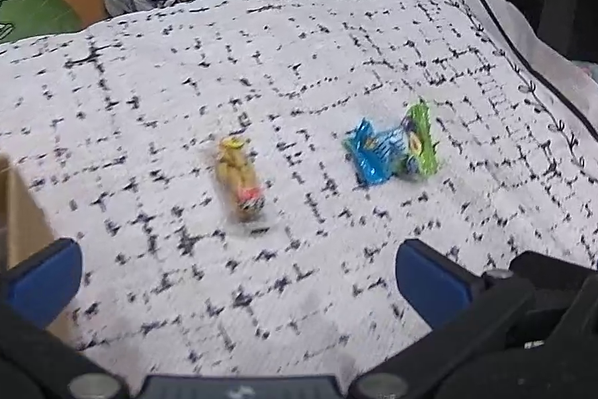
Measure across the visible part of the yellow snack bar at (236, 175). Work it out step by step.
Physical span ≈ 5.3 cm
Opposite edges: (222, 139), (253, 218)
Span in pixels = √((253 − 222)² + (218 − 139)²) = 85 px
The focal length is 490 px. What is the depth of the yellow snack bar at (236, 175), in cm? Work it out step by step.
Distance from the camera = focal length × physical span ÷ span in pixels = 490 × 5.3 ÷ 85 = 30.6 cm
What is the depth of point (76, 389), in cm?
5.8
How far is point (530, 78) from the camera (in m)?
0.390
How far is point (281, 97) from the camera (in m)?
0.358
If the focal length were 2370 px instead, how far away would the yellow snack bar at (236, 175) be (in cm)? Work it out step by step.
Distance from the camera = focal length × physical span ÷ span in pixels = 2370 × 5.3 ÷ 85 = 147.8 cm
